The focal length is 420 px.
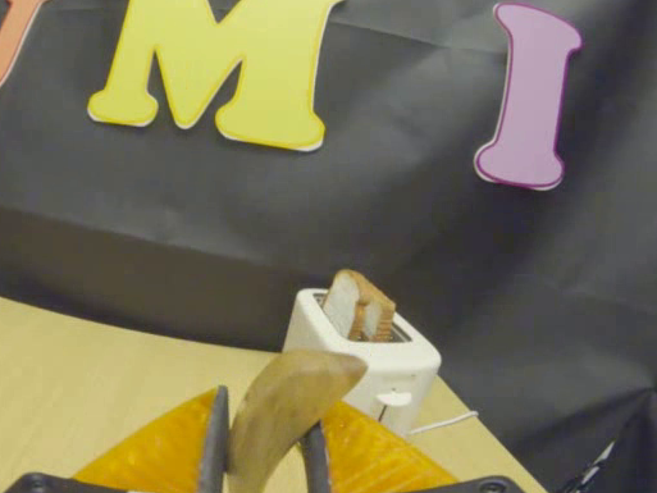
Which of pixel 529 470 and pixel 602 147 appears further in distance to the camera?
pixel 529 470

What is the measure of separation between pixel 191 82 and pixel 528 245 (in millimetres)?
546

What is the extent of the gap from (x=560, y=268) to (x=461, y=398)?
0.287 m

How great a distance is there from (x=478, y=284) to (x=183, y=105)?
509 millimetres

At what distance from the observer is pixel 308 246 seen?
56.0 centimetres

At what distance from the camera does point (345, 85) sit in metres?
0.516

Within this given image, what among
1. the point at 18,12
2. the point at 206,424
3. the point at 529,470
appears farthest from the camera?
the point at 529,470

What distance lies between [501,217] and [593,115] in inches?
9.59

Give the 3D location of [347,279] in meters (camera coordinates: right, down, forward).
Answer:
(0.022, 0.041, 0.472)

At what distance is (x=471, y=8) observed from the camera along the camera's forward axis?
0.497m

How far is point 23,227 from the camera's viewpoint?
1.737 feet

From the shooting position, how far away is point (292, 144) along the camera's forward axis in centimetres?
52.8

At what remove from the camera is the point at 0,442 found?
0.845ft

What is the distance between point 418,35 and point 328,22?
0.124 m

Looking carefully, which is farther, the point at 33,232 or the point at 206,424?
the point at 33,232

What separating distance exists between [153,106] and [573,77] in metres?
0.617

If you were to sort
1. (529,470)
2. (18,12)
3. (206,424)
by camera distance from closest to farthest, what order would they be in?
1. (206,424)
2. (18,12)
3. (529,470)

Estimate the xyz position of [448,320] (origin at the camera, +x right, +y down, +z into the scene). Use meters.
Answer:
(0.188, 0.127, 0.624)

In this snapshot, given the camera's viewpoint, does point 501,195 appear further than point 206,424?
Yes

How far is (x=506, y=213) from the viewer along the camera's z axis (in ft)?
1.849

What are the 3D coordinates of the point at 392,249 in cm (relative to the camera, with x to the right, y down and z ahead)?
(8.8, 0.3, 57.1)

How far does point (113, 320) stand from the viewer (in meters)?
0.588

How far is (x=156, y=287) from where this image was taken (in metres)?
0.570
